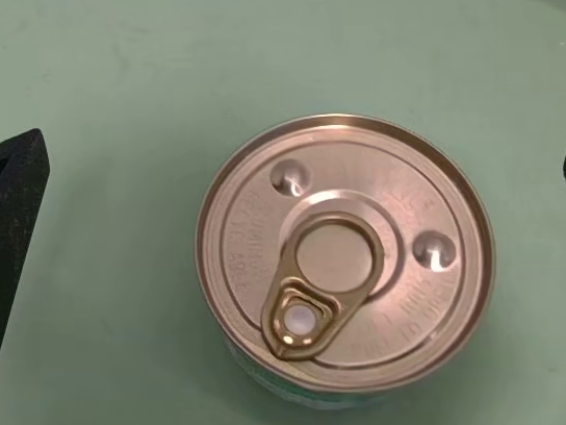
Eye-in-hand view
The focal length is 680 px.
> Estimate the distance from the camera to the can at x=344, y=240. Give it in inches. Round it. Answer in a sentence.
As far as I can tell, the can at x=344, y=240 is 6 inches from the camera.
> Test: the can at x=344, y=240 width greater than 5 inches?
Nope
